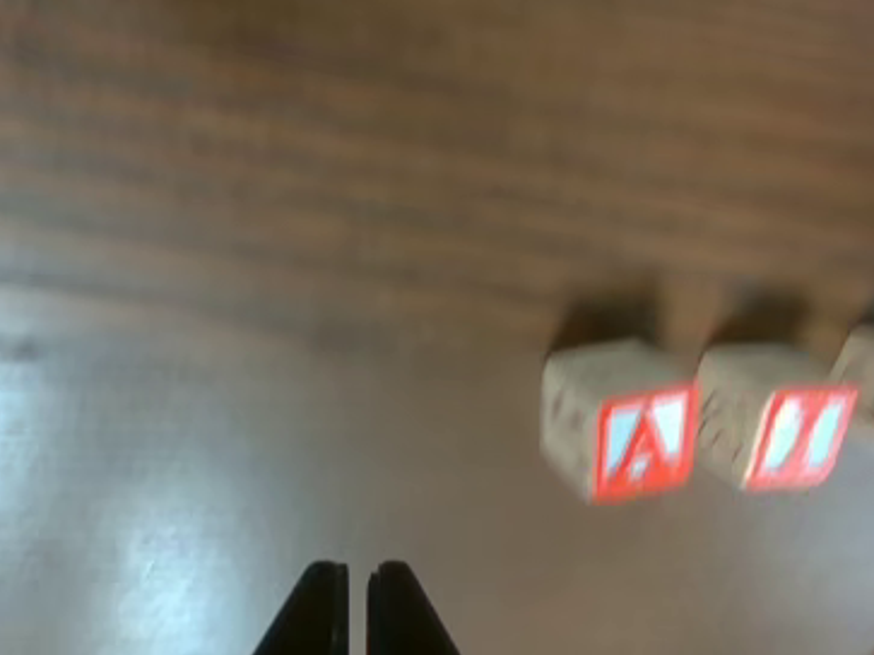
Input: Starting at the block at column 617, row 422 in the picture, which horizontal direction leads toward the cube at column 776, row 410, left or right?
Output: right
Input: Where, left or right, would the block at column 617, row 422 be in a left-right mirrored copy of the picture?
Output: left
